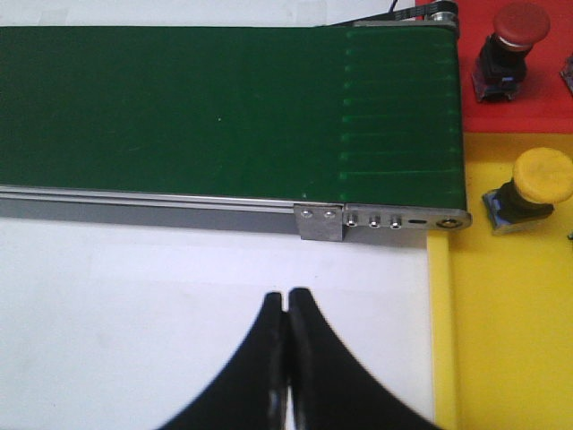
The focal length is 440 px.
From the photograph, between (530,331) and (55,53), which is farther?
(55,53)

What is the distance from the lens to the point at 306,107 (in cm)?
32.3

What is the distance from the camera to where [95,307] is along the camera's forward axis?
0.356 metres

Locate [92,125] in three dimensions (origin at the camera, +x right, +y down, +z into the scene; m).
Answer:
(-0.145, -0.060, 0.336)

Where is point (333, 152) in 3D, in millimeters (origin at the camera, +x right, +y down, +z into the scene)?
(35, -36, 306)

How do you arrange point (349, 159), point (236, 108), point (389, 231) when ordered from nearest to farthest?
point (349, 159), point (236, 108), point (389, 231)

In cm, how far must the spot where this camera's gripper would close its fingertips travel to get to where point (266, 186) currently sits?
19.1

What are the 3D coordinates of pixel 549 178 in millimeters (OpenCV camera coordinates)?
(163, -16, 273)

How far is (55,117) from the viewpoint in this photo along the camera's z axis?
13.50 inches

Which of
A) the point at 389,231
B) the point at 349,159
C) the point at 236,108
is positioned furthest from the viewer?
the point at 389,231

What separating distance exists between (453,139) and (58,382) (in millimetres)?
338

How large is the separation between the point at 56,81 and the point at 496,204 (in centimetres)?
35.1

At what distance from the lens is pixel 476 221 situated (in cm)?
34.5

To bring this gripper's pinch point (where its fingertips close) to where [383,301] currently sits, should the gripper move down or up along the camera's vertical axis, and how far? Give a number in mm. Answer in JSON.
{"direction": "down", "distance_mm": 41}

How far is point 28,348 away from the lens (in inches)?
13.72

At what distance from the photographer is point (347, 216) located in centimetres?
29.5

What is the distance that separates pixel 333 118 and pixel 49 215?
0.264m

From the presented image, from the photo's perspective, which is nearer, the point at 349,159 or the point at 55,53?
the point at 349,159

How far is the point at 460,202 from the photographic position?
283mm

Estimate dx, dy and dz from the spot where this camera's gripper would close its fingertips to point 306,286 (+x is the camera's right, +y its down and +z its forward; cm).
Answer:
(1.5, 3.2, 22.7)

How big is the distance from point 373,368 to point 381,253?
85 millimetres

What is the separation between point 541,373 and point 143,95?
0.346m

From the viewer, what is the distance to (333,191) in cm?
29.5

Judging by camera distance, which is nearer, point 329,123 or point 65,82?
point 329,123

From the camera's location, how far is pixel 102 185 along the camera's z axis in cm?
31.5

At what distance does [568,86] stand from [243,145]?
28.4 centimetres

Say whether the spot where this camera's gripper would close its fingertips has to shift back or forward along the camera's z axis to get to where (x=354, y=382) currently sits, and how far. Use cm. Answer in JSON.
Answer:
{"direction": "back", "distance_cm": 4.5}
